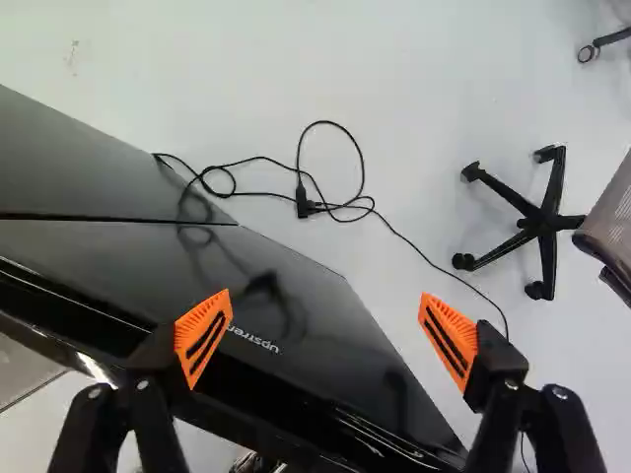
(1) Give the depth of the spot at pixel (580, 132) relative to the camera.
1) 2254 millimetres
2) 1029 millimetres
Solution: 2
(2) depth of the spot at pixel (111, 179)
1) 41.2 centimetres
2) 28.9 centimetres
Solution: 1
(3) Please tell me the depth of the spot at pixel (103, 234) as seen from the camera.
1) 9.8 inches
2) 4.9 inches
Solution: 1
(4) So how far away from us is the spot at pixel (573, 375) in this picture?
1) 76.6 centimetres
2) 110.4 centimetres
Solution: 2
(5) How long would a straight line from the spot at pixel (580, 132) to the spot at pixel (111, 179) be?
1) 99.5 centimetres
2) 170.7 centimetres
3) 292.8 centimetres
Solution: 2
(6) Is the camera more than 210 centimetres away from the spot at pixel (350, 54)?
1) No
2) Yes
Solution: 1
